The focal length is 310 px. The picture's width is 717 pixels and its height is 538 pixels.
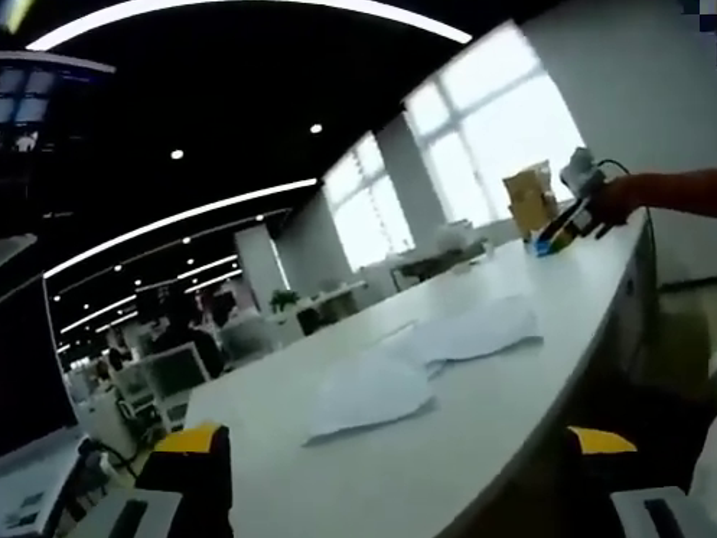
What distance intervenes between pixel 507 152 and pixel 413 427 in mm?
2845

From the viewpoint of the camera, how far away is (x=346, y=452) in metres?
0.33

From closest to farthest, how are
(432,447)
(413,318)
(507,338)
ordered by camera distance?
(432,447) < (507,338) < (413,318)

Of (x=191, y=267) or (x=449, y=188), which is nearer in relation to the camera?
(x=449, y=188)

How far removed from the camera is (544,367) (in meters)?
0.33

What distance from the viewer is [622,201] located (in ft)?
1.17

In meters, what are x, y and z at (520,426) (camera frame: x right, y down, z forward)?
(0.164, 0.161, 0.249)

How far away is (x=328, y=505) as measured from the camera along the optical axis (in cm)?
23.6

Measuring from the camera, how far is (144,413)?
2.76 metres

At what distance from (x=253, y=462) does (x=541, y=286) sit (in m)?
0.77

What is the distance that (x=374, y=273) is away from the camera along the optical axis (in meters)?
4.63

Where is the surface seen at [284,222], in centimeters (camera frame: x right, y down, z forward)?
(-172.9, -108.7, 693.9)

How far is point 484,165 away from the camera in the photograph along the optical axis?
8.976 ft

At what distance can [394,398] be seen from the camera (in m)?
0.42

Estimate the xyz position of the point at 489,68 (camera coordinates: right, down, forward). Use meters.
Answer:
(1.187, -1.965, 2.254)

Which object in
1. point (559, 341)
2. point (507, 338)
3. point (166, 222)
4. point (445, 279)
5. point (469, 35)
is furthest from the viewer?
point (166, 222)

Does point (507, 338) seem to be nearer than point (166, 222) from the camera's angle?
Yes

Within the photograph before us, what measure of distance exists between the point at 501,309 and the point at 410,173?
3142mm

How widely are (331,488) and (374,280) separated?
4.43m

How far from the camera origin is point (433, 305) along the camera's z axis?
100.6 centimetres

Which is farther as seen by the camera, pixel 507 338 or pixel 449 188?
pixel 449 188

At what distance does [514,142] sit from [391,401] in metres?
2.77

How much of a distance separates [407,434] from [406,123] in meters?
3.59
